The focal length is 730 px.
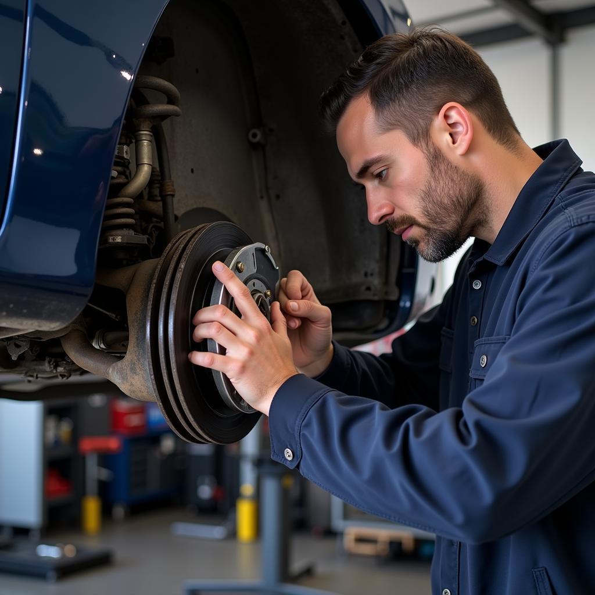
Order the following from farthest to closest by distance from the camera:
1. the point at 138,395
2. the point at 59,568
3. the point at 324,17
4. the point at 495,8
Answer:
the point at 495,8 > the point at 59,568 > the point at 324,17 > the point at 138,395

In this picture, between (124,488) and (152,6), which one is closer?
(152,6)

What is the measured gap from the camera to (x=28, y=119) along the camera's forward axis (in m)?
0.75

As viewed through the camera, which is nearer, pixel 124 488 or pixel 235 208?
pixel 235 208

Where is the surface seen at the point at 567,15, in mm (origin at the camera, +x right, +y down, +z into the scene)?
(1995, -2081, 5414)

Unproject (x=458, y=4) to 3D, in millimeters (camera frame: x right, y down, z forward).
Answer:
(1148, -2087, 5227)

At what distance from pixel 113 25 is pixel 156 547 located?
4627 mm

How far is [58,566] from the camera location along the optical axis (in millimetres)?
4145

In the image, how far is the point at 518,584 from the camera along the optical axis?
0.98 m

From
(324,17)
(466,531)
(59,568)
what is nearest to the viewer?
(466,531)

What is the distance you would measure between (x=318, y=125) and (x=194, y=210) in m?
0.35

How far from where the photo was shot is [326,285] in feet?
5.50

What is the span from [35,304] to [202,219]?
629 mm

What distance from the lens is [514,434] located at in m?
0.81

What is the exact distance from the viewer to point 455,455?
82cm

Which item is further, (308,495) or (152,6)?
(308,495)

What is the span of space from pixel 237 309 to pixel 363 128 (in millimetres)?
357

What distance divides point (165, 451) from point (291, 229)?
15.8 ft

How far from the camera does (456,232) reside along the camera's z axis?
1.14 metres

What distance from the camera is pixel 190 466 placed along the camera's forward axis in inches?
236

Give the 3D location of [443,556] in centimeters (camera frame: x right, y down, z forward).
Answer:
(23, 41, 117)

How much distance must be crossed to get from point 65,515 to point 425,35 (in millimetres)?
5063

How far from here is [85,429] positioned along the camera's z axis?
5.44 metres
